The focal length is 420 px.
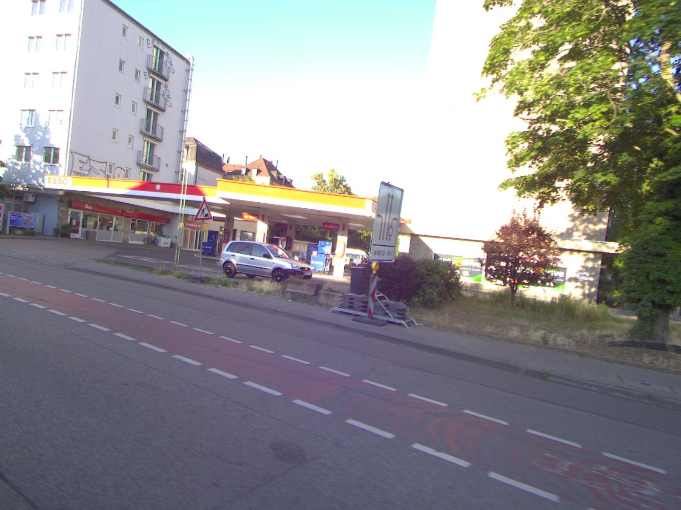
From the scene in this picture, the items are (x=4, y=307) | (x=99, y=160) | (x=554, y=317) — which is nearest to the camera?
(x=4, y=307)

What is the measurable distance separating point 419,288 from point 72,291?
400 inches

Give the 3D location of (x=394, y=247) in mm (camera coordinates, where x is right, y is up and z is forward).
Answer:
(1536, 188, 11980)

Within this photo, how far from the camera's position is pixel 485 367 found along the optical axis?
8.09 metres

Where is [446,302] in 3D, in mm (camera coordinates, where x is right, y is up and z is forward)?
(3807, -1673, 15261)

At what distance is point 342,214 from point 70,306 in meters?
15.9

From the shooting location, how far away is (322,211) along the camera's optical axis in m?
22.6

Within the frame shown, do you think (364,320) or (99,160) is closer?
(364,320)

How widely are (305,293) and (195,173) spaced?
222 feet

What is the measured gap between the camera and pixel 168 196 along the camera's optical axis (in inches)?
1037

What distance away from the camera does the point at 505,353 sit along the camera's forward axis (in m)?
8.87

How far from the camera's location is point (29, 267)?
14.6 m

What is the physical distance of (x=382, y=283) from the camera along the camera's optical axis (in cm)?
1254

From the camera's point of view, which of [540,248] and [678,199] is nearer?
[678,199]

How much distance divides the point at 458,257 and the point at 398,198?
2016cm

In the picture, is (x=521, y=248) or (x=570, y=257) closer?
(x=521, y=248)

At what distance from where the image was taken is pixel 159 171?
132ft

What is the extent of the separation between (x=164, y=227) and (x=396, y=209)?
35913 mm

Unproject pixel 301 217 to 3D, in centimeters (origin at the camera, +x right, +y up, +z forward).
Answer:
(-280, 252, 2966)

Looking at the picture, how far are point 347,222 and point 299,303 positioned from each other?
13.2 metres

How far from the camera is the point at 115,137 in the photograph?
1381 inches

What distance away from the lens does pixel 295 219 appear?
31301mm

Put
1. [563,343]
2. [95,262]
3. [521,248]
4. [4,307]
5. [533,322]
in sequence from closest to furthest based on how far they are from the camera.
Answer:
1. [4,307]
2. [563,343]
3. [533,322]
4. [521,248]
5. [95,262]
